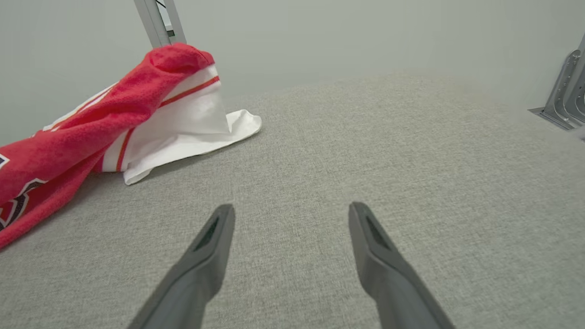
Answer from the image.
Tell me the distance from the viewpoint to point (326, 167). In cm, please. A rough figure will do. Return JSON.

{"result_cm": 23}

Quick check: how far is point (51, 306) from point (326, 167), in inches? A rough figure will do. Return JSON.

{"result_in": 8}

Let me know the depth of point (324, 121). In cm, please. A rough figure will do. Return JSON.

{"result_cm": 28}

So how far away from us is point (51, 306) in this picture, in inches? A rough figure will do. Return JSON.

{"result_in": 6}

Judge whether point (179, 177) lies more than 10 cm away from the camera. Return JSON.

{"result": true}

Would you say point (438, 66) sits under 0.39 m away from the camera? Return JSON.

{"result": false}

